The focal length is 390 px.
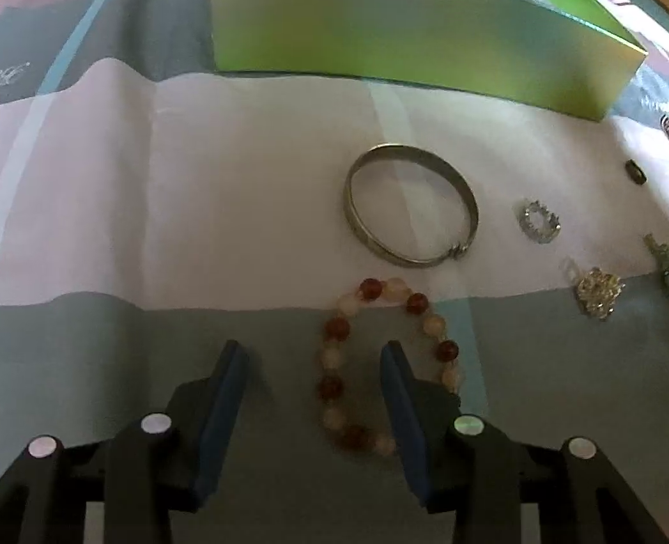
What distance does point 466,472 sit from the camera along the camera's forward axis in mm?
67

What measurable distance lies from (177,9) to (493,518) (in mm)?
312

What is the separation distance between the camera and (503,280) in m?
0.156

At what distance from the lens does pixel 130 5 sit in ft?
0.684

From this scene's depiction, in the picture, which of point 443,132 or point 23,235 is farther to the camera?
point 443,132

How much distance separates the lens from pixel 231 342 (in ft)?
0.386

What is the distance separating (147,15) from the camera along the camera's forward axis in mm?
209

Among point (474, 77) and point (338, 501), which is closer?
point (338, 501)

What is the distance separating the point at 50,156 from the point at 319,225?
135mm

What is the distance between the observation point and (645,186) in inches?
8.37

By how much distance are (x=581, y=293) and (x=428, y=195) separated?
0.088m

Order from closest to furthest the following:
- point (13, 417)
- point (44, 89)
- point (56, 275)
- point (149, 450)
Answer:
point (149, 450)
point (13, 417)
point (56, 275)
point (44, 89)

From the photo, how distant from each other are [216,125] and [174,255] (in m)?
0.071

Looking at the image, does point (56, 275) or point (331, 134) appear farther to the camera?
point (331, 134)

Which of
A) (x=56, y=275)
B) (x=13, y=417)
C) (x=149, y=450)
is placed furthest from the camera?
(x=56, y=275)

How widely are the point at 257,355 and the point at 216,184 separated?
74 mm

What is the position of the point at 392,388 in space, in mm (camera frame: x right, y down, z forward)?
(16, 32, 105)

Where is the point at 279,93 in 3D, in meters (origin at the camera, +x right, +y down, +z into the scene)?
(-0.027, -0.091, 0.186)

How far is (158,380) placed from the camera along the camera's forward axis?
4.60 inches

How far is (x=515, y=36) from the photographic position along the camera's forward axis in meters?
0.173

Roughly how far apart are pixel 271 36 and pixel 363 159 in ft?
0.265

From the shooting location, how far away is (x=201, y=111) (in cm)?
17.3

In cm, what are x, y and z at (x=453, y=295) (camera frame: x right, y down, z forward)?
(4.7, 0.9, 15.0)
